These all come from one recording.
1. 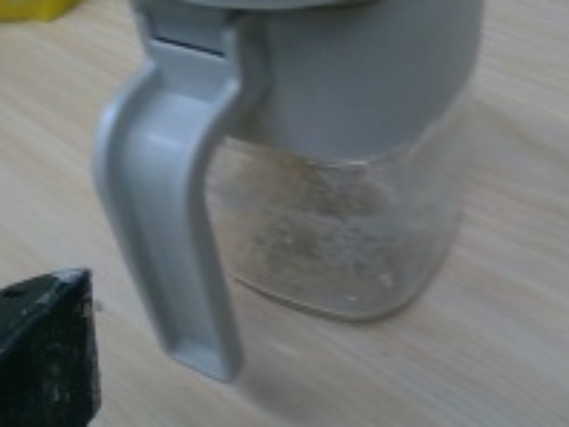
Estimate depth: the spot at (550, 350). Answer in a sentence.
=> From the lens, the spot at (550, 350) is about 0.172 metres away.
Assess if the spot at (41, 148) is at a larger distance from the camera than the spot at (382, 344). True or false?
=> true
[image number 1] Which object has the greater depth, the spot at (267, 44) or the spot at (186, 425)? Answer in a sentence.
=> Of the spot at (267, 44) and the spot at (186, 425), the one with the larger depth is the spot at (186, 425).
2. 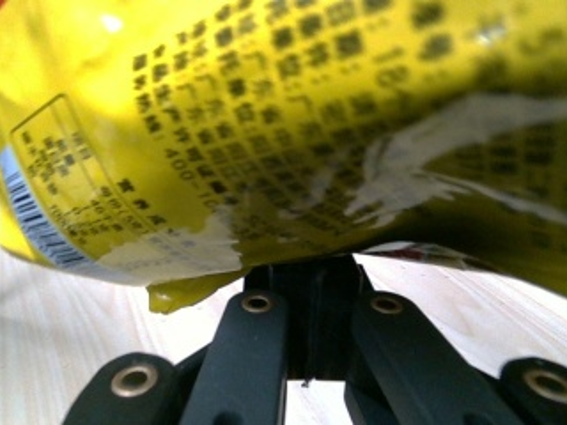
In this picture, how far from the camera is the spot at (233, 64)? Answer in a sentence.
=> The camera is separated from the spot at (233, 64) by 0.051 metres.
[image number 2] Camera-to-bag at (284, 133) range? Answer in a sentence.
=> Relative to the camera, the bag at (284, 133) sits at a depth of 0.053 metres.
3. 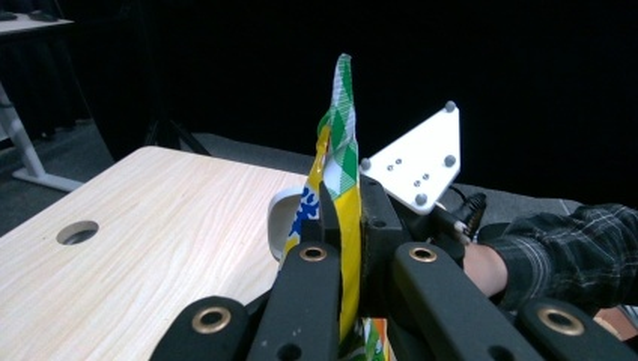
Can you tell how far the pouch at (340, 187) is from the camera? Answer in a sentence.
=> Along the camera's viewing axis, the pouch at (340, 187) is 0.085 metres out.
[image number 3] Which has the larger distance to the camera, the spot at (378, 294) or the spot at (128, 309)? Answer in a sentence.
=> In terms of distance to the camera, between the spot at (378, 294) and the spot at (128, 309) the larger belongs to the spot at (128, 309).
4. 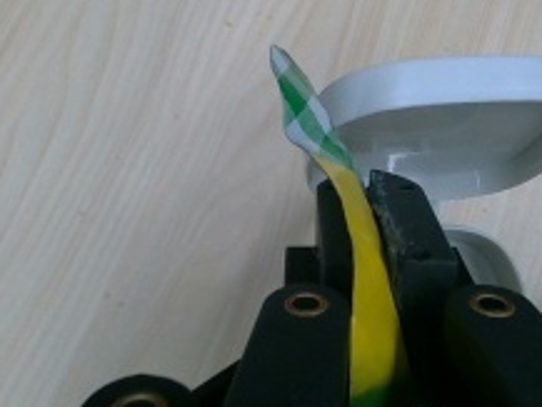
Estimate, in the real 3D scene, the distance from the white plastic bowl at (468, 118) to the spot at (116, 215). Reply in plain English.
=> Straight-line distance, the white plastic bowl at (468, 118) to the spot at (116, 215): 0.214 metres.
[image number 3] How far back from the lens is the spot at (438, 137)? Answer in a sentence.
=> The distance between the lens and the spot at (438, 137) is 0.205 metres.
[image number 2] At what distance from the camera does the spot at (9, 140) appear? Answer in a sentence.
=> The scene depth at the spot at (9, 140) is 0.064 metres.
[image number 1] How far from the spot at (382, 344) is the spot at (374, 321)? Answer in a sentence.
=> The segment joining the spot at (374, 321) and the spot at (382, 344) has a length of 0.009 metres.
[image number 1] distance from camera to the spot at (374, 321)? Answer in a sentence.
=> The spot at (374, 321) has a depth from the camera of 0.186 metres.
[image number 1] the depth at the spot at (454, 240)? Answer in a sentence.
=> The image puts the spot at (454, 240) at a depth of 0.202 metres.
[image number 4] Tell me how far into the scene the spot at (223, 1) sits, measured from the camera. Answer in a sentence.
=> Measured from the camera, the spot at (223, 1) is 0.324 metres away.
